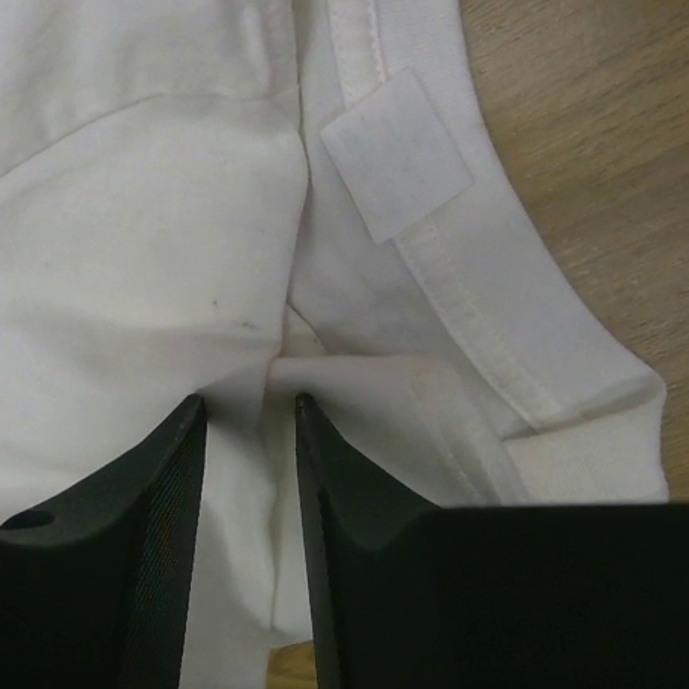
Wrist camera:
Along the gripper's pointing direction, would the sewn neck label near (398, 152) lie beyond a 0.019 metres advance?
Yes.

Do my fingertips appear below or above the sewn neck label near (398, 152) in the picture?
Below.

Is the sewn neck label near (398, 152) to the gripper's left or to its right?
Right.

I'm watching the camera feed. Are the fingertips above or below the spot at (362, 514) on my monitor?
Above.

